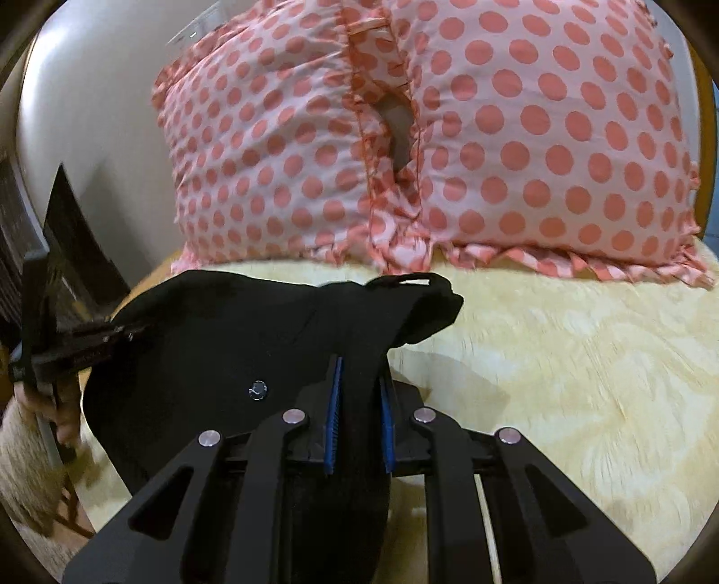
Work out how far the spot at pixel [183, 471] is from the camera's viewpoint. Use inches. The depth is 2.0 in.
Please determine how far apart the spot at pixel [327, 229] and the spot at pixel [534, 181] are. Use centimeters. ~25.1 cm
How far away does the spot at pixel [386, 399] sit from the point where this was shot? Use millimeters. 90 mm.
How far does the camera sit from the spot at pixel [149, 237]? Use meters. Its depth is about 0.740 m.
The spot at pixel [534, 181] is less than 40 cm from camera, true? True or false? true
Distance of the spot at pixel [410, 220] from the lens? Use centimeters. Around 34.2 cm.
